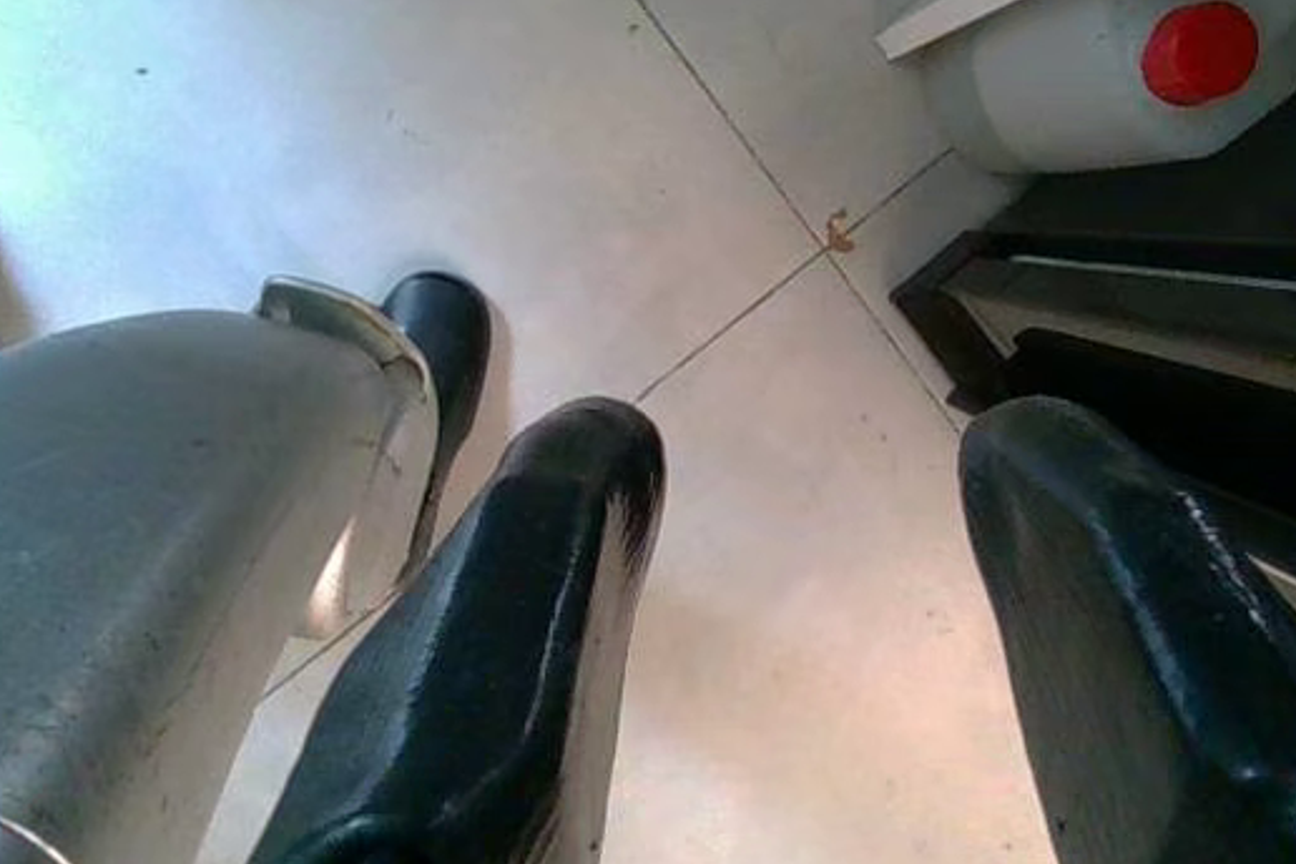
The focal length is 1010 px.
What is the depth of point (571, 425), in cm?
8.9
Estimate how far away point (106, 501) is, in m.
0.132
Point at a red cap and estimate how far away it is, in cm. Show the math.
Position in the image: (1204, 48)
Edges: (1184, 6), (1215, 99)
Apparent size = √((1215 - 1184)² + (99 - 6)²) = 98 px
True size ≈ 4.3 cm
Depth = focal length × true size / apparent size = 1010 × 4.3 / 98 = 44.3 cm
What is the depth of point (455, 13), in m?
0.598
